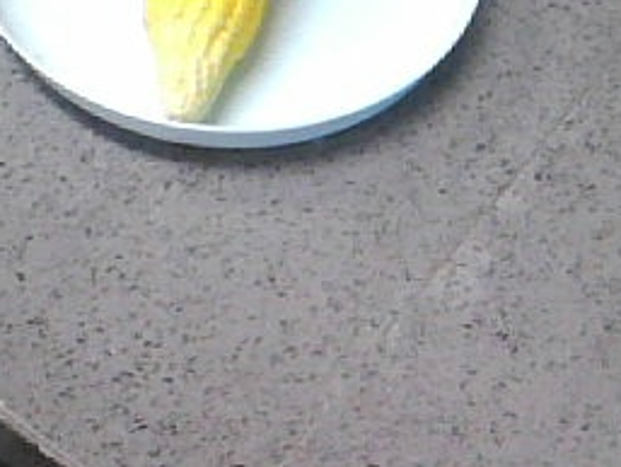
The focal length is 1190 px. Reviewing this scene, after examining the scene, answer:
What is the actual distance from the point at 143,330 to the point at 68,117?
8.8 centimetres

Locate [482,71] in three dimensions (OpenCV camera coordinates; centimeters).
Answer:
(6.2, -5.8, 43.4)

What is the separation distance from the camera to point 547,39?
0.446 m

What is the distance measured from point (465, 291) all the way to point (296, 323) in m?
0.056

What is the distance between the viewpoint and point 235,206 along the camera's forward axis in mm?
390

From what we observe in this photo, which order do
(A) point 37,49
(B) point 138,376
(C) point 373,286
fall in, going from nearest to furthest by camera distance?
(B) point 138,376 < (C) point 373,286 < (A) point 37,49

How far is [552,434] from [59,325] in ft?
0.497

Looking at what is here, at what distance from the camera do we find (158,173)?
1.297 ft

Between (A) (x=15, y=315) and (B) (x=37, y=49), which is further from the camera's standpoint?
(B) (x=37, y=49)

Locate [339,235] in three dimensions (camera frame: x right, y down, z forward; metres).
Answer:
(0.009, 0.001, 0.387)

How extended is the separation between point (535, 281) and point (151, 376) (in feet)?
0.415

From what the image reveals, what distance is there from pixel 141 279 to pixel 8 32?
0.100m

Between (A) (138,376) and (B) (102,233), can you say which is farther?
(B) (102,233)

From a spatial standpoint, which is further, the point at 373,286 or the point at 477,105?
the point at 477,105

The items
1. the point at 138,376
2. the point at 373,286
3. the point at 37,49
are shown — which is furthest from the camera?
the point at 37,49

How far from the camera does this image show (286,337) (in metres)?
0.363

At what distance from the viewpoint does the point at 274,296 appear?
1.219 ft

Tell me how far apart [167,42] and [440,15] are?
0.101 metres

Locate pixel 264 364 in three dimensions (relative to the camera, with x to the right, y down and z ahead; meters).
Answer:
(-0.014, 0.039, 0.357)

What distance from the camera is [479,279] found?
38.2 centimetres

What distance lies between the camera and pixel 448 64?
0.435 metres

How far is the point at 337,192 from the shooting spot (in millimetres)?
397

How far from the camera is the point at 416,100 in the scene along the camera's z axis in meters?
0.424
